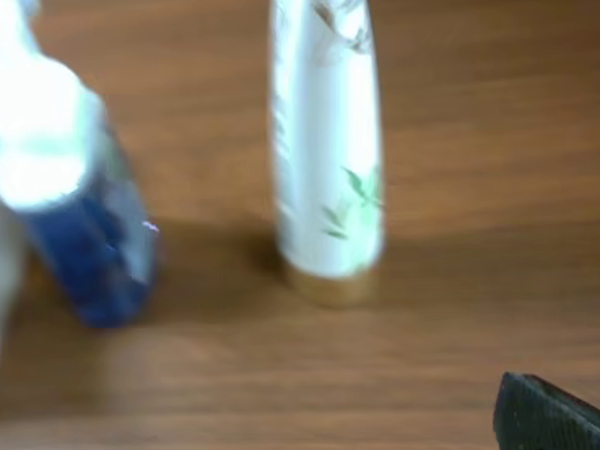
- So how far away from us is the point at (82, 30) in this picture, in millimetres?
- Roughly 523 millimetres
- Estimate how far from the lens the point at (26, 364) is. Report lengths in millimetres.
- Roughly 264 millimetres
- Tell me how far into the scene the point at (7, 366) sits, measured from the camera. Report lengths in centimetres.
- Roughly 26.4 centimetres
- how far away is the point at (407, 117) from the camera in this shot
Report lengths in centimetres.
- Roughly 37.5 centimetres
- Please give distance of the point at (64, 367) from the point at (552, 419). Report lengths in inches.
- Roughly 9.5 inches
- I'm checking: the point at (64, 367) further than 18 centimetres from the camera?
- Yes
